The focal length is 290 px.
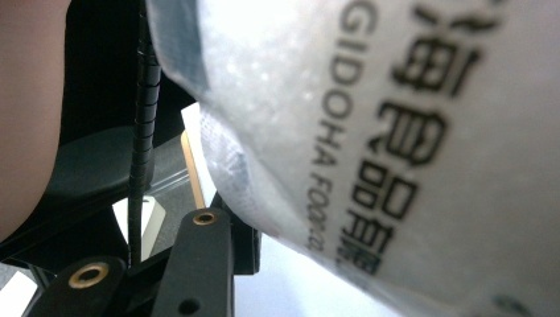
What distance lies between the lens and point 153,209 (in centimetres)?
113.5

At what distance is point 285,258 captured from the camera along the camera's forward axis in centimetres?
21.3

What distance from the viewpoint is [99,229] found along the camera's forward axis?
0.847ft

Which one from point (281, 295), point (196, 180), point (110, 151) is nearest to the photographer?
point (281, 295)

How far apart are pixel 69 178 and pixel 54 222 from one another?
3.5 cm

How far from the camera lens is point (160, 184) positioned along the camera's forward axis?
4.280ft

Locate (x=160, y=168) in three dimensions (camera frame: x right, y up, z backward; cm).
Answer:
(-57.2, -4.9, -137.8)

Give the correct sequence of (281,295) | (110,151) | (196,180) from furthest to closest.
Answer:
(196,180), (110,151), (281,295)

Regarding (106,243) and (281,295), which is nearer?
(281,295)

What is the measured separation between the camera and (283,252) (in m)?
0.216

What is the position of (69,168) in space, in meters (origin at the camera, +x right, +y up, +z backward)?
(-0.179, -0.009, -0.243)

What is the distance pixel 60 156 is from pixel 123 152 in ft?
0.205

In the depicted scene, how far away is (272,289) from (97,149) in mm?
197

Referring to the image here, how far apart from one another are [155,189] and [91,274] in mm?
1330

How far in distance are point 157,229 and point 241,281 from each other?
104.4 cm

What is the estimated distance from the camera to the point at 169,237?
3.640ft

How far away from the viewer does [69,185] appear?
0.749ft

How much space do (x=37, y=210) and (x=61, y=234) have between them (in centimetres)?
3.7

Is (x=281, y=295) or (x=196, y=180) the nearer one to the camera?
(x=281, y=295)

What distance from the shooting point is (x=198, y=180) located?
29.8 cm

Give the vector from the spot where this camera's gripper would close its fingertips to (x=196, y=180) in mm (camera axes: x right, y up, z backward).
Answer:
(-96, -17, -189)

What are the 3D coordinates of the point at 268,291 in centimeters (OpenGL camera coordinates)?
(-0.7, -9.4, -20.1)

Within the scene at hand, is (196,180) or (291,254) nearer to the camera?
(291,254)

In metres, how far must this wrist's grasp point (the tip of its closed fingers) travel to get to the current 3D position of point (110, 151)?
0.212

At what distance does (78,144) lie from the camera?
26.7 cm
